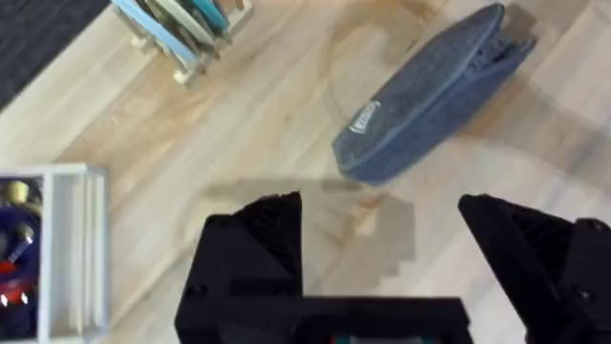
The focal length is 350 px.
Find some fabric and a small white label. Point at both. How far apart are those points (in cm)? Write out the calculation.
Fabric: pixel (454, 73), depth: about 32.5 cm
Small white label: pixel (359, 125), depth: about 36.3 cm
Gap across the image: about 9.3 cm
Depth gap = 36.3 - 32.5 = 3.8 cm
Straight-line distance = sqrt(gap across the image^2 + depth gap^2) = sqrt(9.3^2 + 3.8^2) = 10.0 cm
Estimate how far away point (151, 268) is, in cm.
38.7
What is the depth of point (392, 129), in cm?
32.0
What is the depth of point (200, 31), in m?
0.336
